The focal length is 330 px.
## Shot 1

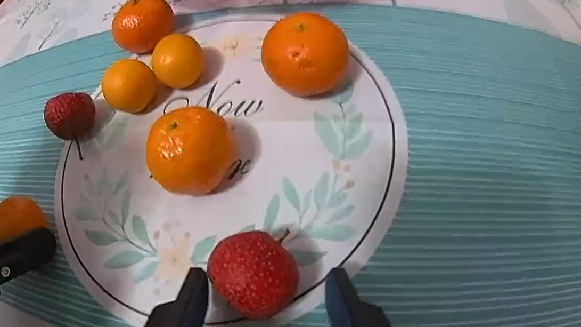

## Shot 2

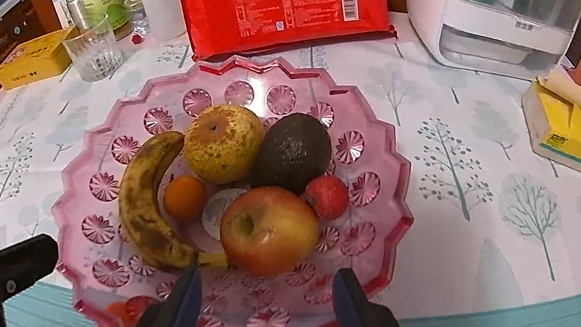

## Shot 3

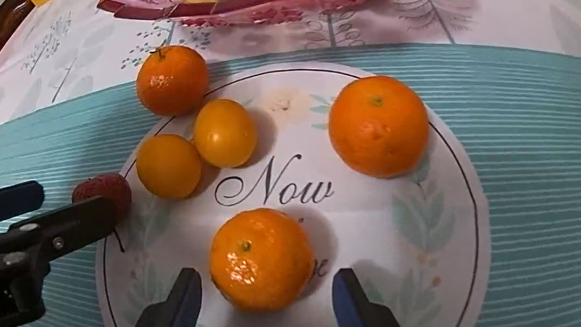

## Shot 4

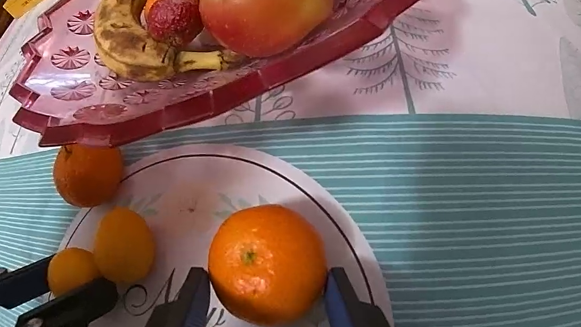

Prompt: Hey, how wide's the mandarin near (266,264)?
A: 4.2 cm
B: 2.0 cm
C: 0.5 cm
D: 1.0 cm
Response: A

